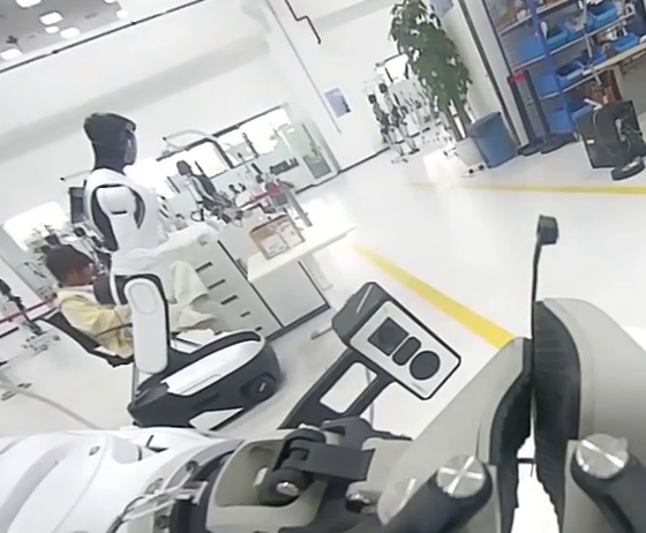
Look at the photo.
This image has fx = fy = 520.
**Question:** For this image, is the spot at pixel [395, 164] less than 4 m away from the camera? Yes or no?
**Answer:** no

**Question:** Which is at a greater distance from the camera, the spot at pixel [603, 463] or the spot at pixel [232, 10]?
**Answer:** spot at pixel [232, 10]

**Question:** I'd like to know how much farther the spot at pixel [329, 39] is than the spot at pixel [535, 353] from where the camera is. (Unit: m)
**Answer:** 6.65

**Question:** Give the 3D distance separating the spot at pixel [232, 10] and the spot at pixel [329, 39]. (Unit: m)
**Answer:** 0.99

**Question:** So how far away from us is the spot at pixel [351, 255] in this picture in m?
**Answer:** 4.80

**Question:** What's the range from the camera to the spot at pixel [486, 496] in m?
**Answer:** 0.08

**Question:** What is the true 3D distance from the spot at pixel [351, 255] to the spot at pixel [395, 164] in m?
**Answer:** 2.25

